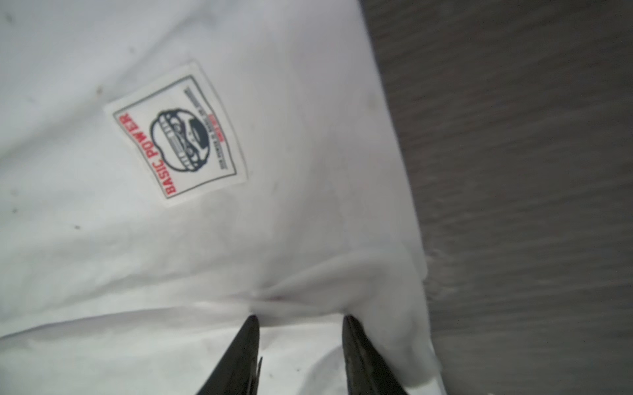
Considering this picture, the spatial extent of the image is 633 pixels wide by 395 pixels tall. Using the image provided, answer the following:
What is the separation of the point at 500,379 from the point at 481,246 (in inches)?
2.26

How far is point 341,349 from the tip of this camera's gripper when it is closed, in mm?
20

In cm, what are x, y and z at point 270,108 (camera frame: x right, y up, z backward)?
(-1.1, 2.6, -6.8)

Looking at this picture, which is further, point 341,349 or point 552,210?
point 341,349

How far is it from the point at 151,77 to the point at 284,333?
0.105 metres

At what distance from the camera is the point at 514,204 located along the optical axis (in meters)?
0.073

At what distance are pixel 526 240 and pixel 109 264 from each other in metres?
0.154

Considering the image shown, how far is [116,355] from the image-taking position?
10.4 centimetres

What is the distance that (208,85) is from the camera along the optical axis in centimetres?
6.5

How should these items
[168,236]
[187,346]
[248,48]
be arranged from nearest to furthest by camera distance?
[248,48]
[168,236]
[187,346]

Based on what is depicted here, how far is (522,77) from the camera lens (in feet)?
0.208

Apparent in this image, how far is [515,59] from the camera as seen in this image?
63mm

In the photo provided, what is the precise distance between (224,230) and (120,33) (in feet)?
0.206

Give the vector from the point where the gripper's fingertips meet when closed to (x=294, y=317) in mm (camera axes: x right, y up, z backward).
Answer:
(-4, 1, -4)

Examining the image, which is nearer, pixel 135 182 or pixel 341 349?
pixel 135 182

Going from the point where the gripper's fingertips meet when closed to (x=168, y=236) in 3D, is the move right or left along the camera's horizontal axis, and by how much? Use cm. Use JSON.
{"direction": "left", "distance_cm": 5.1}

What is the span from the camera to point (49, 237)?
0.283 feet

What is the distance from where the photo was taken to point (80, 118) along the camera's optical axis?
0.231 ft

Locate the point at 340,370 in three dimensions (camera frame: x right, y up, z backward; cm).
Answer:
(1.6, -7.4, -10.1)

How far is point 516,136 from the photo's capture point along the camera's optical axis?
67 mm

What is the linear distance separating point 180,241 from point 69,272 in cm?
5.2

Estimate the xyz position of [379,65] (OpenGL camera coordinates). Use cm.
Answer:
(2.3, 3.9, -6.9)

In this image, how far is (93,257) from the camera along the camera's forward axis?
8.8 centimetres

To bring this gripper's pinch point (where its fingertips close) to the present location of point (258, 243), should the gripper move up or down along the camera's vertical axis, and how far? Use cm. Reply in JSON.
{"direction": "up", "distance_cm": 3.4}

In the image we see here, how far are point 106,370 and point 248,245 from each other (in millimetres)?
99

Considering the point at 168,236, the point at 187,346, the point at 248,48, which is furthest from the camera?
the point at 187,346

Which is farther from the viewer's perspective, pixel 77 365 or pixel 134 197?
pixel 77 365
